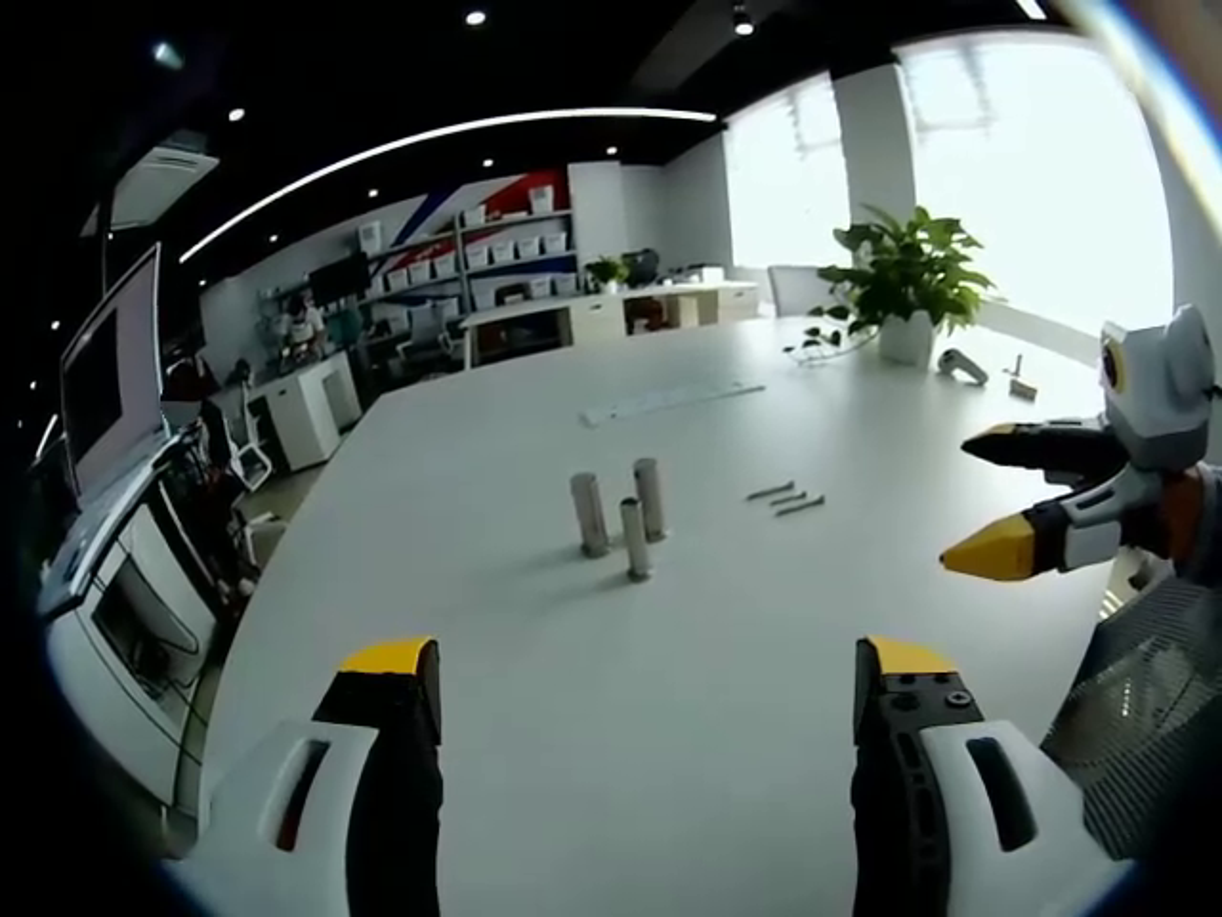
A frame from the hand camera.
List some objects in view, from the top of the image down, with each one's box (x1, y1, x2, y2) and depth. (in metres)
- white storage bin: [529, 185, 554, 214], 4.262 m
- green potted plant: [811, 206, 993, 367], 0.611 m
- white storage bin: [542, 231, 567, 254], 4.516 m
- white storage bin: [493, 241, 514, 264], 4.298 m
- computer monitor: [309, 252, 370, 308], 2.622 m
- green potted plant: [586, 256, 628, 294], 3.084 m
- white chair: [768, 266, 836, 317], 1.569 m
- white storage bin: [529, 277, 552, 300], 4.546 m
- metal cylinder: [634, 458, 666, 543], 0.300 m
- metal cylinder: [571, 472, 609, 558], 0.285 m
- metal cylinder: [621, 497, 651, 583], 0.264 m

